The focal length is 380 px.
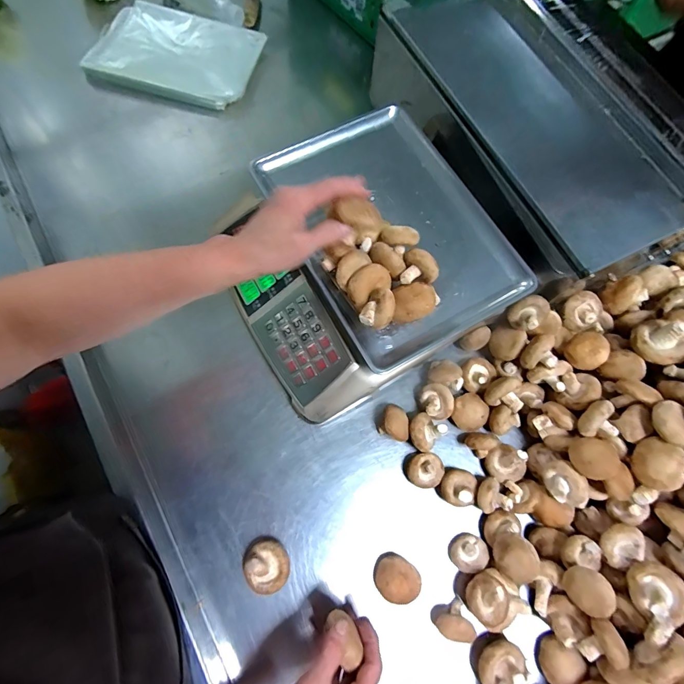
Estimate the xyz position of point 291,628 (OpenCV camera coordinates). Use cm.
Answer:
(-5.9, 33.5, 43.8)

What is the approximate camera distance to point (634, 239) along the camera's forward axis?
43.7 centimetres

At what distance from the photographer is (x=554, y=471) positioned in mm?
452

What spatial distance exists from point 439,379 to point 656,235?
30.1 centimetres

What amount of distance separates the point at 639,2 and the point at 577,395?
1.59 meters

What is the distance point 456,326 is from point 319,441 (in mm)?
235

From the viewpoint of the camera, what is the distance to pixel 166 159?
4.018 feet

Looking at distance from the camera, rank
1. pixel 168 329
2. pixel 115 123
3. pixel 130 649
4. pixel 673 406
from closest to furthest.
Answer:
pixel 130 649, pixel 673 406, pixel 168 329, pixel 115 123

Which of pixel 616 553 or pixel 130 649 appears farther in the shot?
pixel 616 553

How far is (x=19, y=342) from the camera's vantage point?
308 millimetres

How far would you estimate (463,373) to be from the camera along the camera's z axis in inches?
20.59

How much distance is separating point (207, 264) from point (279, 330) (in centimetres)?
17.7

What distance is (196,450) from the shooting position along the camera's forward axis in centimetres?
48.9

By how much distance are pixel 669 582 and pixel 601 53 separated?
26.32 inches

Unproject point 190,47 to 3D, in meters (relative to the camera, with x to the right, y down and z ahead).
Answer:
(-0.282, -0.547, 0.715)

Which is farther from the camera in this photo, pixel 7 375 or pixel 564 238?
pixel 564 238

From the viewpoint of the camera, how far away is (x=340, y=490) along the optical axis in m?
0.49

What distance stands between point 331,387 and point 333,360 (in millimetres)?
34

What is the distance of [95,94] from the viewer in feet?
3.26

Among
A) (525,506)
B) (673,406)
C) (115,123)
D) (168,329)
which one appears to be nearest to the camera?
(673,406)

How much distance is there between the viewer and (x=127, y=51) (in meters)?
0.71

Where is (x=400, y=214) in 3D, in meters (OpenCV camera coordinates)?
(0.078, -0.168, 0.503)
